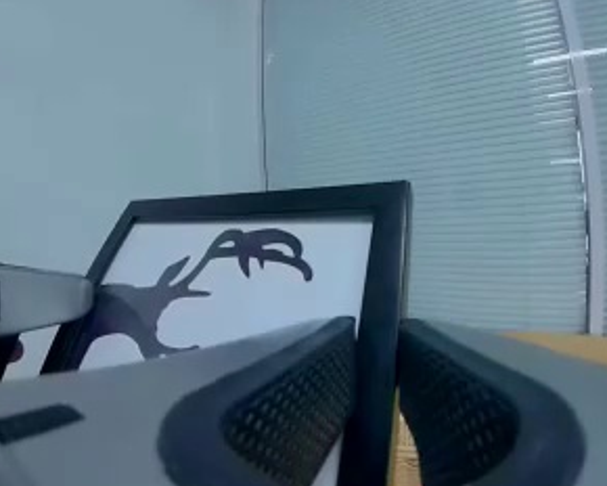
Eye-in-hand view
Q: Compute the depth of the point at (396, 101) in camera coordinates.
A) 79.6 cm
B) 133.5 cm
A: A) 79.6 cm
Q: What depth would a depth sensor at the camera report for the point at (582, 164)?
A) 23.9 cm
B) 51.2 cm
C) 11.2 cm
A: B) 51.2 cm
Q: Of the point at (568, 191) and the point at (536, 323), which one is farther from the camera?
A) the point at (536, 323)
B) the point at (568, 191)
A: A) the point at (536, 323)
Q: Could you check which is nearer to the camera, the point at (160, 212) or the point at (312, 158)?
A) the point at (312, 158)
B) the point at (160, 212)
A: B) the point at (160, 212)
Q: Tell me the distance from the viewpoint to the point at (243, 13).
A) 235.8 cm
B) 116.2 cm
C) 28.2 cm
D) 57.2 cm
A: B) 116.2 cm
